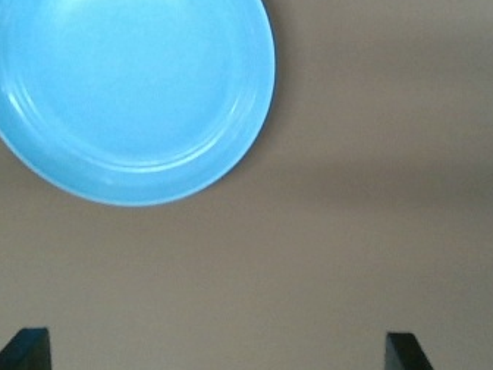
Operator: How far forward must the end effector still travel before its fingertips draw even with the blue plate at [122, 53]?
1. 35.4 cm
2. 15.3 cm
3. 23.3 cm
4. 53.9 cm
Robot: 3.
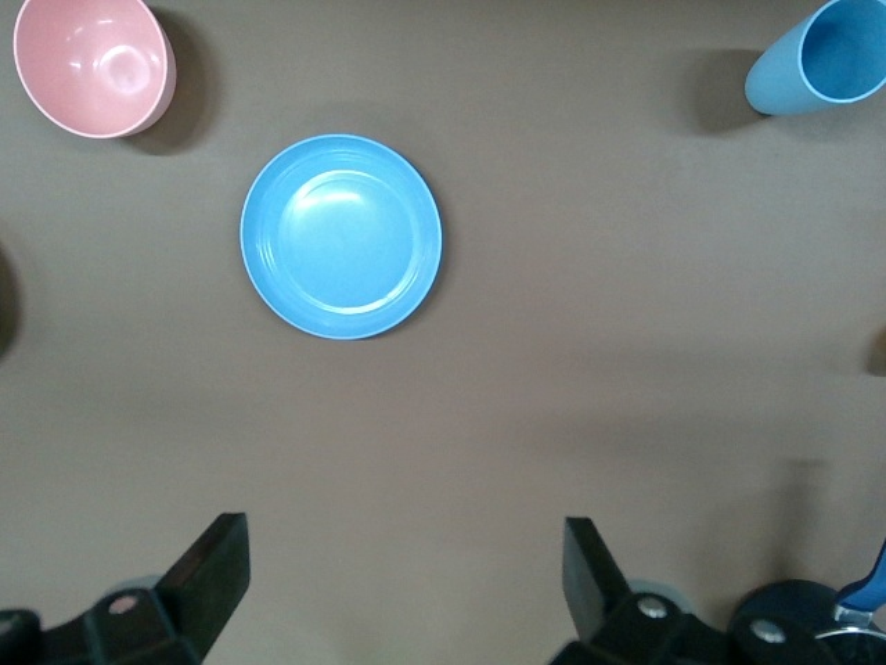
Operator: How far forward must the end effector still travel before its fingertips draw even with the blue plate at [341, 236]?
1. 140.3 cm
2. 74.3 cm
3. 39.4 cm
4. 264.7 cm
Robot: 3.
